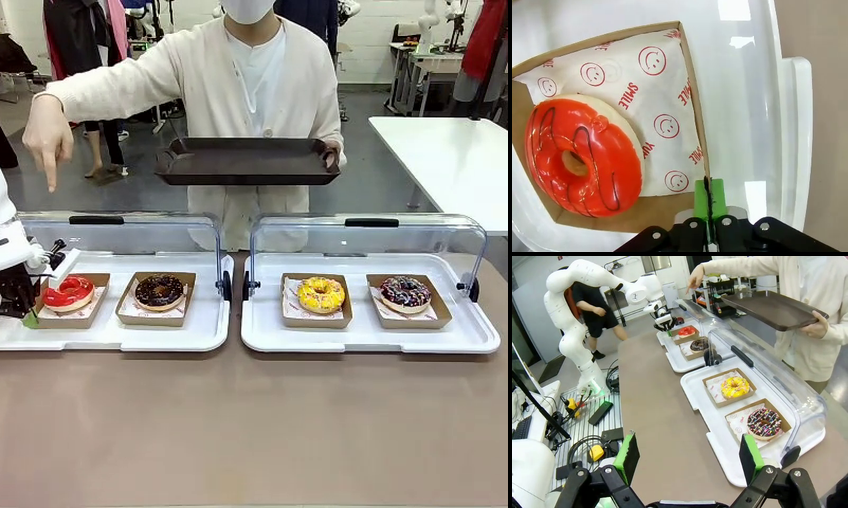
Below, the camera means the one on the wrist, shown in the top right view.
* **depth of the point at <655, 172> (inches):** 7
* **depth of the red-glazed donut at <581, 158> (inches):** 6
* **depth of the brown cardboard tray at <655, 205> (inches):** 7
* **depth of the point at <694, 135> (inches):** 6
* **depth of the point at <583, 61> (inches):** 6
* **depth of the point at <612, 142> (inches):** 5
